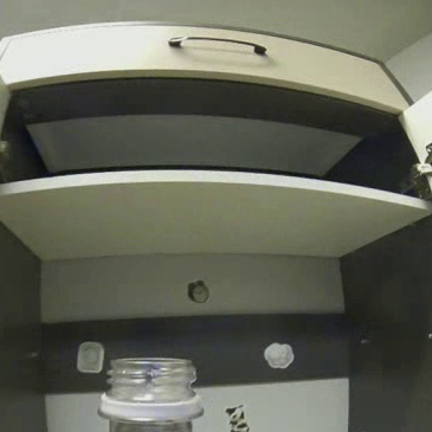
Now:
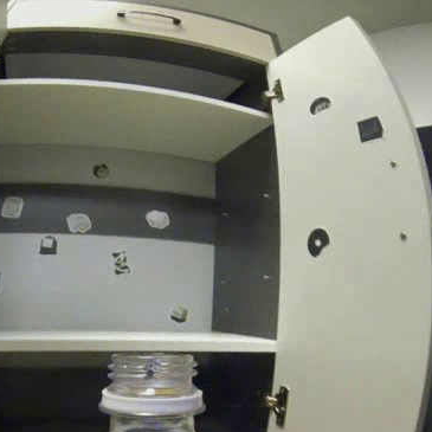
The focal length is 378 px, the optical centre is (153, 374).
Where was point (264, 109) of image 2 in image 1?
[419, 193]
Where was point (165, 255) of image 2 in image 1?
[289, 401]
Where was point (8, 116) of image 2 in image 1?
[54, 230]
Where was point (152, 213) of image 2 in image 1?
[270, 348]
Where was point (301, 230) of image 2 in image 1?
out of view
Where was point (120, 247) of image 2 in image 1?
[235, 401]
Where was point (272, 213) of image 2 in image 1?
out of view
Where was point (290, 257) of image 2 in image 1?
out of view
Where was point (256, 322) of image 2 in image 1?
out of view
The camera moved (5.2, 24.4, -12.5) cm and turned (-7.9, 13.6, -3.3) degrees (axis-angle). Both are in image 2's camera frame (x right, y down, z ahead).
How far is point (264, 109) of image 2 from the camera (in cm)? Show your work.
In image 1: (419, 193)
Lens distortion: too large to triangulate
Depth by eye ≈ 48.3 cm
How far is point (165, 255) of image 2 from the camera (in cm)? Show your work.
In image 1: (289, 401)
Lens distortion: too large to triangulate
Depth by eye ≈ 71.7 cm
